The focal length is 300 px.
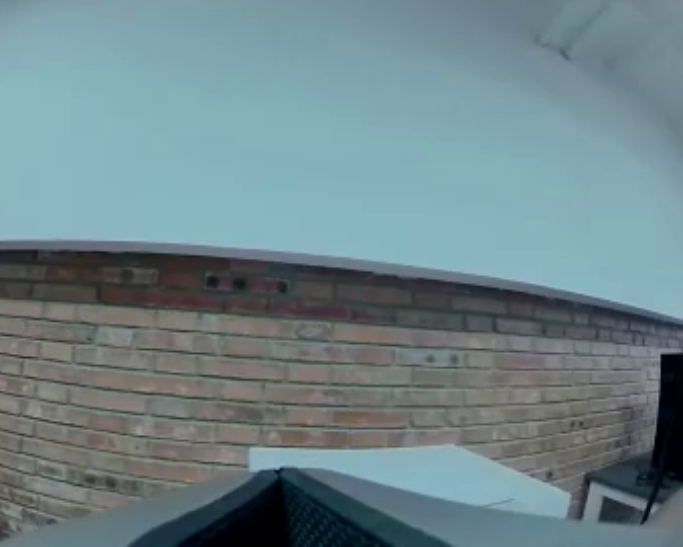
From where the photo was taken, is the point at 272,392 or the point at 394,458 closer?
the point at 394,458

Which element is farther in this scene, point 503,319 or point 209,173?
point 503,319

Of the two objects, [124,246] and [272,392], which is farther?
[272,392]

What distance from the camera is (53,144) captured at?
1.963 feet

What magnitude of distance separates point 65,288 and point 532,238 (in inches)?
56.56

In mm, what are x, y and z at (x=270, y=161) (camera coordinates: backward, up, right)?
(-766, 296, -174)

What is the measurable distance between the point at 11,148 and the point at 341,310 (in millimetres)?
1108

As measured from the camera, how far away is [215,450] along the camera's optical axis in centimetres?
66.1

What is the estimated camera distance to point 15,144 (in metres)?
0.559

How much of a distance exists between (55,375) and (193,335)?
0.430 m

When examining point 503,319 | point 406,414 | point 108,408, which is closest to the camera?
point 108,408

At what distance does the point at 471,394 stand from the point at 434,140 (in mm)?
789

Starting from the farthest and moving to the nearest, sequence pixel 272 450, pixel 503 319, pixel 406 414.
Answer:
1. pixel 503 319
2. pixel 406 414
3. pixel 272 450

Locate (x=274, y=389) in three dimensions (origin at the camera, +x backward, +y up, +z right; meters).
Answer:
(-0.752, -0.309, -0.171)

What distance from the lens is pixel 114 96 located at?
2.251ft

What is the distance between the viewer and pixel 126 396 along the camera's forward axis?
2.052ft

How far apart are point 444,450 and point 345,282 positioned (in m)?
0.508

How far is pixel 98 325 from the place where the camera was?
65.0 cm

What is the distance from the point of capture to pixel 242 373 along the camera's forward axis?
0.738 metres

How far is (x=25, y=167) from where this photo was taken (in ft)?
1.828

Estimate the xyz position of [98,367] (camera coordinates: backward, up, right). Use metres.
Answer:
(-0.620, -0.239, -0.645)

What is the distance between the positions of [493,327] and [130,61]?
1441 mm

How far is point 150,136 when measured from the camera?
27.13 inches
